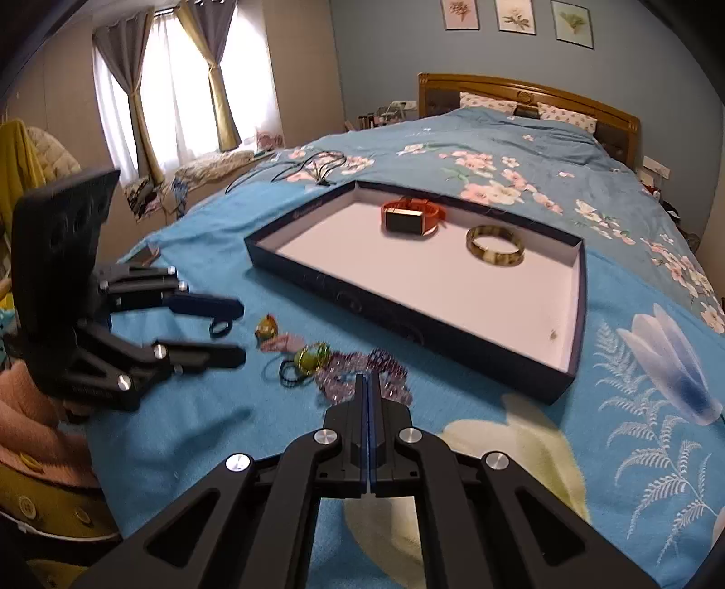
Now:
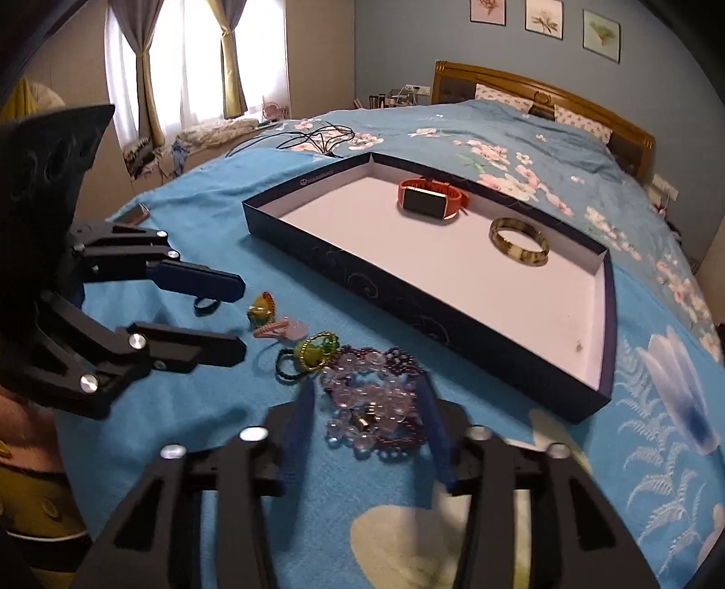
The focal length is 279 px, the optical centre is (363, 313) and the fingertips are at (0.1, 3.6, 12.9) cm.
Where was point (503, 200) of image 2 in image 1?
[479, 209]
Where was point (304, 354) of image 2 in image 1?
[302, 361]
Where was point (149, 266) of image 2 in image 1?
[164, 297]
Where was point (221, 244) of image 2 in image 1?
[228, 278]
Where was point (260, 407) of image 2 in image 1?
[268, 407]
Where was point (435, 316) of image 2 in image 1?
[411, 322]
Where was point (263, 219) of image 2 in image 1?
[262, 254]
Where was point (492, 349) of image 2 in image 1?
[462, 345]
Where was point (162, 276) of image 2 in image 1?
[175, 303]
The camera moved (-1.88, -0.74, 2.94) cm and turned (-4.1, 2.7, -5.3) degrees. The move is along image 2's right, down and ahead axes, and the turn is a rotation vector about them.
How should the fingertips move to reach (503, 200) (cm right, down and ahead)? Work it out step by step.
Same point in image 1: (479, 209)
Lens distortion: too large to triangulate
Estimated depth ≈ 24.6 cm
Right of the camera ≈ 14.5 cm
Down from the camera ≈ -11.7 cm
From the fingertips = (right, down, depth) − fingertips = (14.5, -11.7, 24.6) − (0.1, 3.6, 12.9) = (14.4, -15.3, 11.7) cm
Would closing now pinch that exact spot? no
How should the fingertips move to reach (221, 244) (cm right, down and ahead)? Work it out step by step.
Same point in image 1: (228, 278)
Lens distortion: too large to triangulate
Estimated depth ≈ 22.7 cm
Right of the camera ≈ -13.1 cm
Down from the camera ≈ -6.3 cm
From the fingertips = (right, down, depth) − fingertips = (-13.1, -6.3, 22.7) − (0.1, 3.6, 12.9) = (-13.2, -9.9, 9.8) cm
Would closing now pinch that exact spot? no
